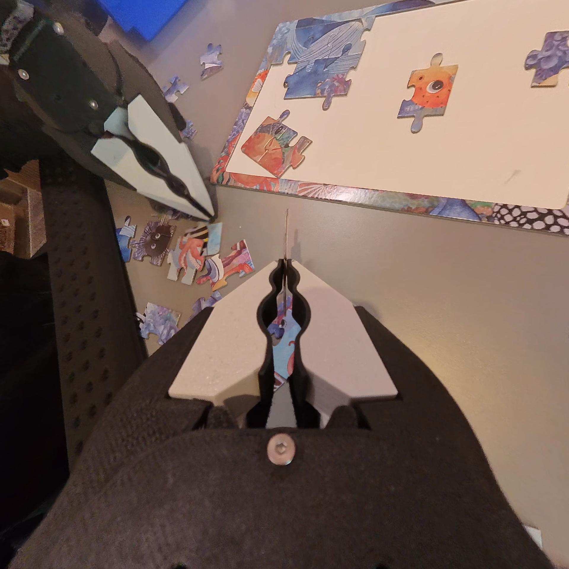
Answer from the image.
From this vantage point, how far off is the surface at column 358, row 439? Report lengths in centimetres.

approx. 5.1 cm

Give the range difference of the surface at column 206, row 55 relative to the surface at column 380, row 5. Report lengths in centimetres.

approx. 8.6 cm

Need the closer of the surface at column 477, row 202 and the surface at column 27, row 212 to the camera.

the surface at column 477, row 202

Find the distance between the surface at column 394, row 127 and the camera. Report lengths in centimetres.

approx. 20.1 cm

